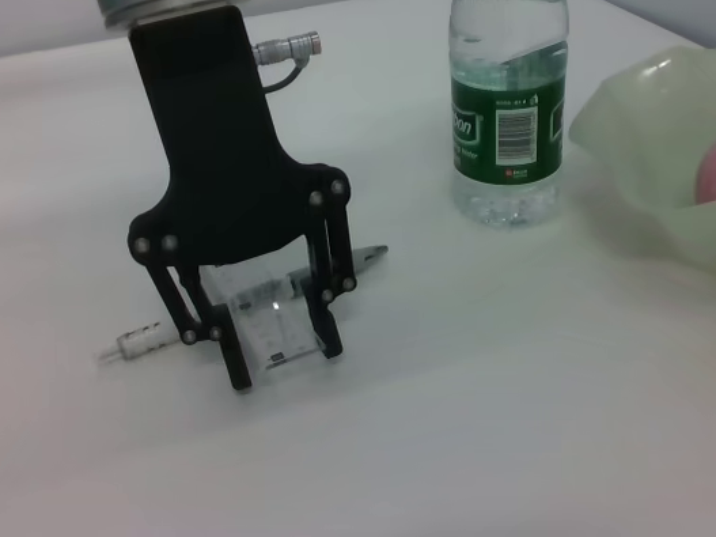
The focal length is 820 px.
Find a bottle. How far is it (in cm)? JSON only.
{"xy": [508, 16], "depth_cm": 39.1}
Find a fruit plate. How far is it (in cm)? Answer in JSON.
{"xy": [654, 118], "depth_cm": 47.2}
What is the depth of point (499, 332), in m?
0.372
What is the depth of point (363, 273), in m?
0.417
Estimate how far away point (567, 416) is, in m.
0.326
